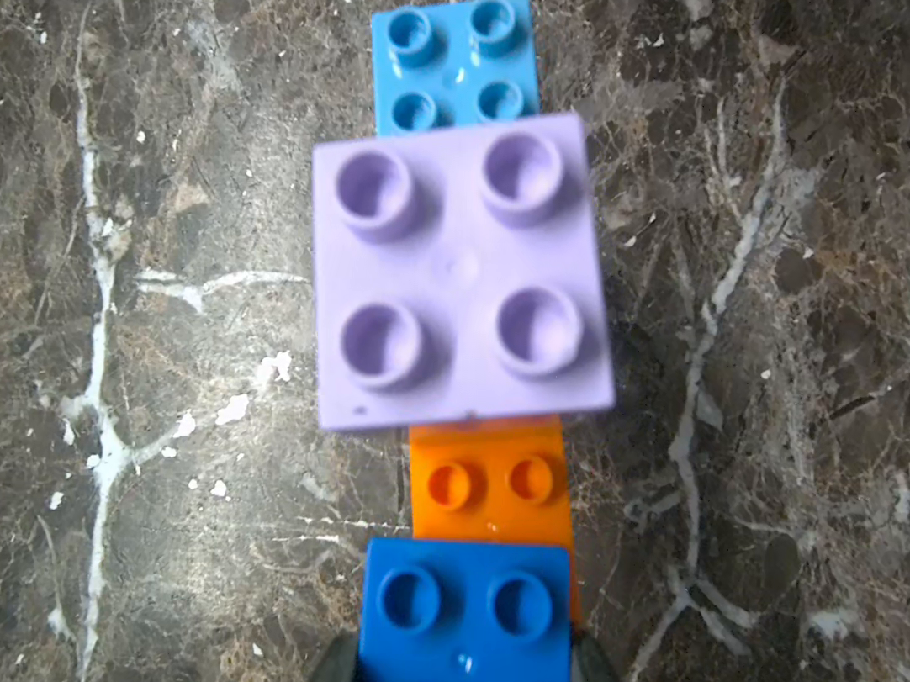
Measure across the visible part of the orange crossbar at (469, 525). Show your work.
Real span: about 2.8 cm
Edges: (414, 530), (570, 518)
Span in pixels = sqrt((570 - 414)^2 + (530 - 518)^2) = 156 px
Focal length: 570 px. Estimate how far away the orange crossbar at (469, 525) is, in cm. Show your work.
Distance = focal length * real span / span in pixels = 570 * 2.8 / 156 = 10.2 cm
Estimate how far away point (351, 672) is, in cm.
8.1
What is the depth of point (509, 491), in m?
0.099
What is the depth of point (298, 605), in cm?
20.9
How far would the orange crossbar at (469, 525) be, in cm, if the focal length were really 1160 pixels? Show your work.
Distance = focal length * real span / span in pixels = 1160 * 2.8 / 156 = 20.8 cm
